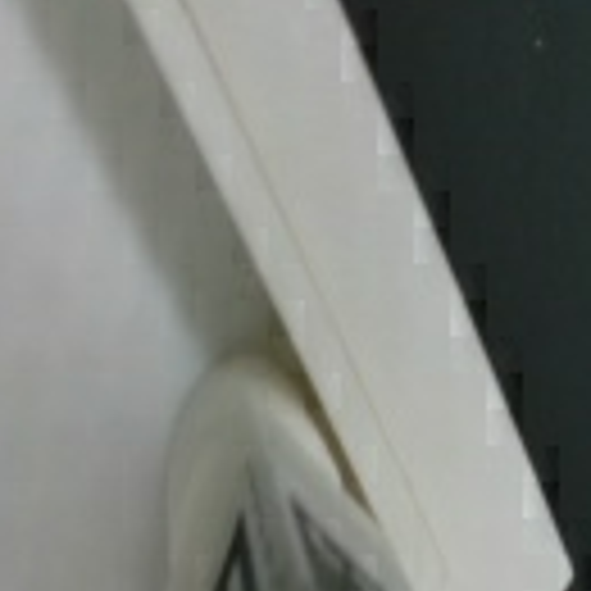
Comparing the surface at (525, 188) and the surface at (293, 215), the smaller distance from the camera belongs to the surface at (293, 215).
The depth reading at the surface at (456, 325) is 5 inches.
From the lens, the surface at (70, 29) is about 5 inches away.
